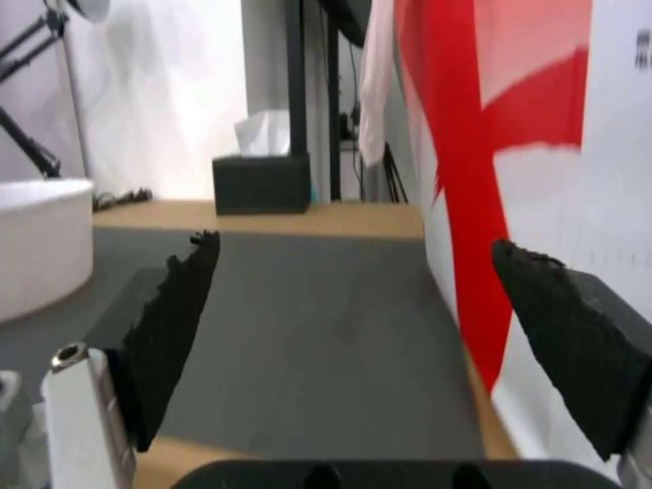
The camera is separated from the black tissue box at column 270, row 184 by 28.2 inches.
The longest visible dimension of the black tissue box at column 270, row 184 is 8.4 inches.
